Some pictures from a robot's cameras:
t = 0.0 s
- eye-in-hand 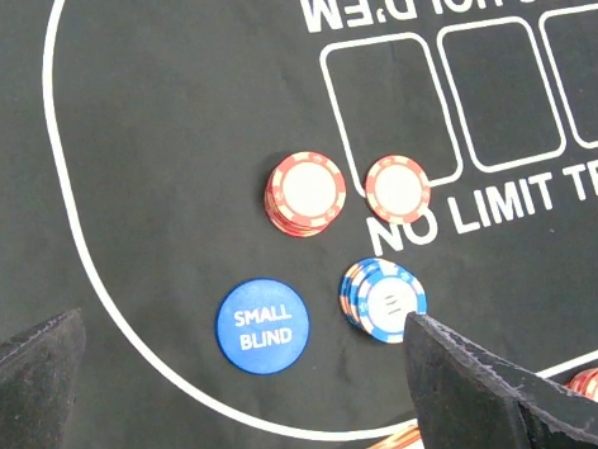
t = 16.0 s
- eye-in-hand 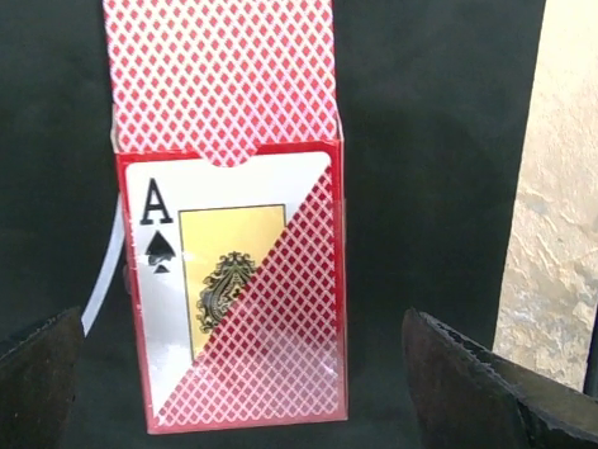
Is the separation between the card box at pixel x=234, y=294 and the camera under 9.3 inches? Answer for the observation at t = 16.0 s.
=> Yes.
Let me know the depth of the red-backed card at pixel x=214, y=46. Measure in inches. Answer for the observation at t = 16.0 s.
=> 6.0 inches.
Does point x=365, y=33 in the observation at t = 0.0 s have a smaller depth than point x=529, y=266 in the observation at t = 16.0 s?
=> No.
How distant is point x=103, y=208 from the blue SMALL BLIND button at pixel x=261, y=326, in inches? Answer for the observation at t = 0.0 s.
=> 3.9 inches.
